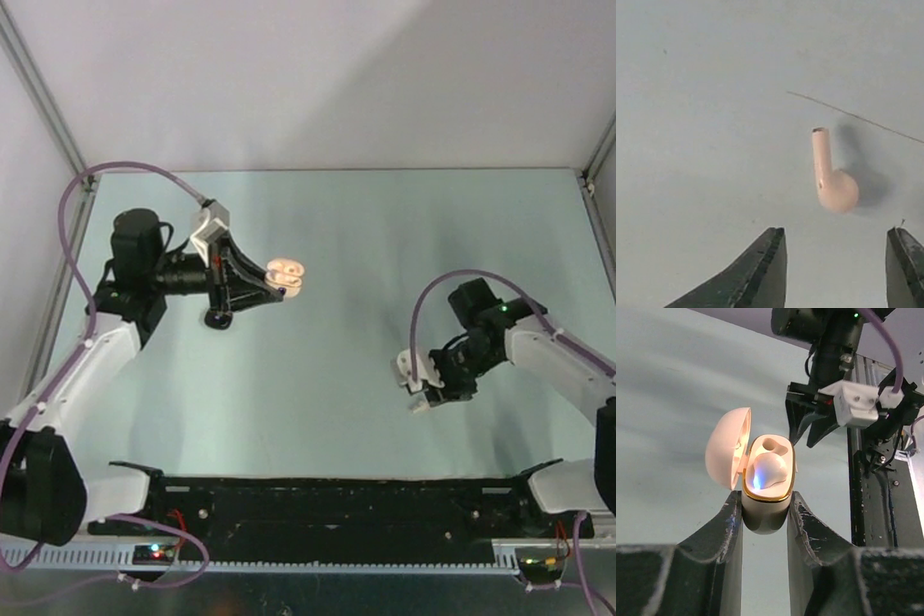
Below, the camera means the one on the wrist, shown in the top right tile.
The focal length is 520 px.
sensor-to-loose earbud near column 833, row 177 distance: 19.2 cm
the spot at pixel column 734, row 194 distance from the loose earbud near column 833, row 177: 3.8 cm
estimated depth of the spot at pixel column 655, row 77: 19.2 cm
camera-to-spot at pixel column 781, row 134 distance: 19.3 cm
